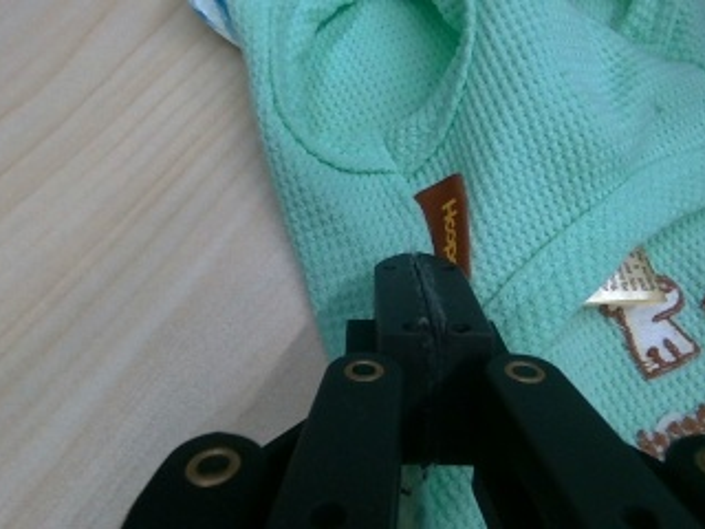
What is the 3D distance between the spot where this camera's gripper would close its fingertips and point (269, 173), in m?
0.052

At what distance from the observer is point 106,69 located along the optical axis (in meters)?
0.144

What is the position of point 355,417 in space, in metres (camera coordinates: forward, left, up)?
(0.061, 0.000, -0.020)

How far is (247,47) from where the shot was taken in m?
0.120

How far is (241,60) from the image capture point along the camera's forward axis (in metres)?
0.145

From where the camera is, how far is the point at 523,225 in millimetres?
97

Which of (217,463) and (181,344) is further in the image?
(181,344)

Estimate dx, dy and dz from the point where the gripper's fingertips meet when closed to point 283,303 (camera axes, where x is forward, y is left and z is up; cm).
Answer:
(0.5, 3.1, -0.2)

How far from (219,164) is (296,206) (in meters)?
0.032

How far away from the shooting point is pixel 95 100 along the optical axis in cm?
14.0

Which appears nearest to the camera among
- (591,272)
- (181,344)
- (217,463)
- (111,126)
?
(217,463)

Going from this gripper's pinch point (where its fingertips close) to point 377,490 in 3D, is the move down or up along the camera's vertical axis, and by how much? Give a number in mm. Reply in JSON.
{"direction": "down", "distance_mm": 16}

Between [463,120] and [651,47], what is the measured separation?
0.072m

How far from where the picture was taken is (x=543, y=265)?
0.307 ft

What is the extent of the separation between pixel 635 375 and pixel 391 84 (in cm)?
8.9

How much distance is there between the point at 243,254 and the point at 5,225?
62 mm

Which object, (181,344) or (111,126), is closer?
(181,344)

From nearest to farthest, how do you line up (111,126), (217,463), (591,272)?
(217,463) < (591,272) < (111,126)

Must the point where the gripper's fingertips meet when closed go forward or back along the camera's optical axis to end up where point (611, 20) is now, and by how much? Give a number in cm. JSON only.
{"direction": "forward", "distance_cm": 2.6}

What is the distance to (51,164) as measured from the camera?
0.434 ft

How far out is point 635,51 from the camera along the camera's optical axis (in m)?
0.123

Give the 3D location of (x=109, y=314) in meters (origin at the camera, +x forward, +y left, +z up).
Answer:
(0.117, 0.058, -0.012)

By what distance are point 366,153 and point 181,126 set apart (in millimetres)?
58

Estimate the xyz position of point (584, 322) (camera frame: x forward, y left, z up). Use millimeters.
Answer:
(96, -48, -12)

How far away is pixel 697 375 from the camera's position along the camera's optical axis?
0.357 ft

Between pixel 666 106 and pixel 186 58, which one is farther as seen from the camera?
pixel 186 58

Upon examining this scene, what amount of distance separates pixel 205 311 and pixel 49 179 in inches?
2.31
